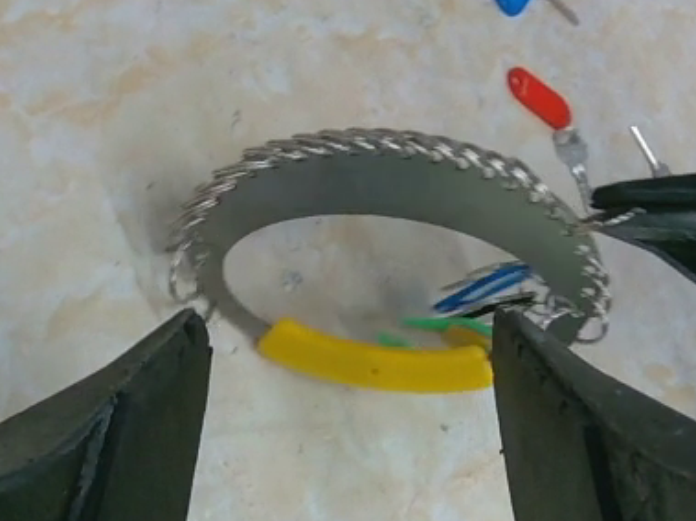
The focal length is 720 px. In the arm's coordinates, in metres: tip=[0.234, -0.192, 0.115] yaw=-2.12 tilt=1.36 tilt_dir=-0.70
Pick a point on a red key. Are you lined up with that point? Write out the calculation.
Red key: at (544, 103)
Spot straight below the gripper: (171, 414)
Error right in the picture ≈ 0.195 m
Error up in the picture ≈ 0.195 m
Picture right, in the arm's axes = (cos(yaw), sin(yaw)) = (cos(-2.12), sin(-2.12)) = (-0.522, -0.853)
Picture up, in the arm's axes = (-sin(yaw), cos(yaw)) = (0.853, -0.522)
Move = error right · picture right + error up · picture up = 0.195 · (-0.522, -0.853) + 0.195 · (0.853, -0.522) = (0.065, -0.268) m
Goal = tip + move = (0.234, -0.192) + (0.065, -0.268) = (0.299, -0.460) m
Length of the move = √(0.065² + (-0.268)²) = 0.276 m
Lined up (within 0.02 m)? 0.276 ≥ 0.02, so no
